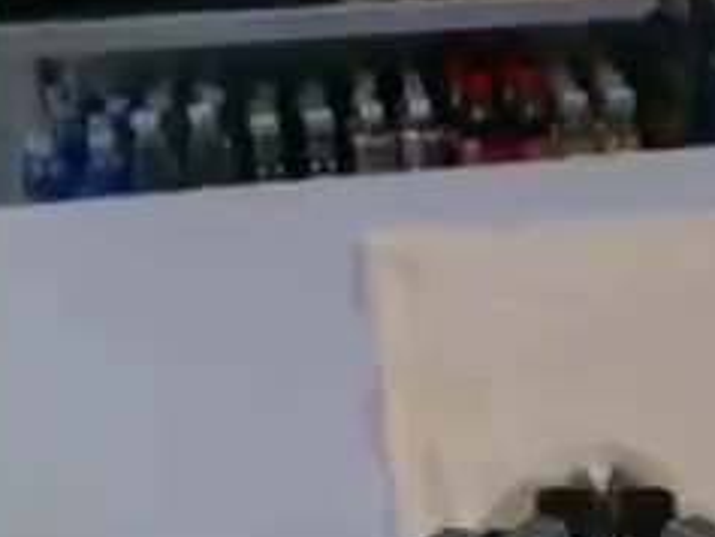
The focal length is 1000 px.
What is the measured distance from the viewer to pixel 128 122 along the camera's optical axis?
56.43 inches

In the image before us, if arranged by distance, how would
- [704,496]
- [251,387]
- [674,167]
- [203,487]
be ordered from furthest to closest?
[674,167] > [251,387] > [203,487] > [704,496]

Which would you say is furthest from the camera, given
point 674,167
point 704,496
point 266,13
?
point 266,13

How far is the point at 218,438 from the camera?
0.409m

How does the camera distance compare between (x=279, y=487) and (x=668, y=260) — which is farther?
(x=668, y=260)

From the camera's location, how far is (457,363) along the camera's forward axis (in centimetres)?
43.8

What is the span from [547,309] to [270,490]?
0.547ft

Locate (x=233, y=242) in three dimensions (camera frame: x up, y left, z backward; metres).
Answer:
(0.014, 0.065, -0.568)

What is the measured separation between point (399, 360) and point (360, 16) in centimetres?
93.0

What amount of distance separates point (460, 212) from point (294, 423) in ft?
0.678

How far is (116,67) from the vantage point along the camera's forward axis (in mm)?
1569

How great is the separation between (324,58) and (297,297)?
3.657ft

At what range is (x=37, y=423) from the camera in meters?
0.432

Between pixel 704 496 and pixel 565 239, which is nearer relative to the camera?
pixel 704 496

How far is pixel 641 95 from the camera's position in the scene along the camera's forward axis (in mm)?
1462

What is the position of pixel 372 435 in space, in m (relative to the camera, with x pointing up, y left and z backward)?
(-0.066, -0.007, -0.400)

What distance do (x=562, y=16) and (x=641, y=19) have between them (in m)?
0.177

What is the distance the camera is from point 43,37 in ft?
4.315

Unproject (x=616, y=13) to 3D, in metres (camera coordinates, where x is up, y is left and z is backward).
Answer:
(0.348, -0.353, -1.313)

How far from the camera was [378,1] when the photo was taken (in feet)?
4.332

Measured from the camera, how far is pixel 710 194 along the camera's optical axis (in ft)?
1.869

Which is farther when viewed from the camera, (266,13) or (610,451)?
(266,13)

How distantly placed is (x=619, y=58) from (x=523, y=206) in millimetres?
1018
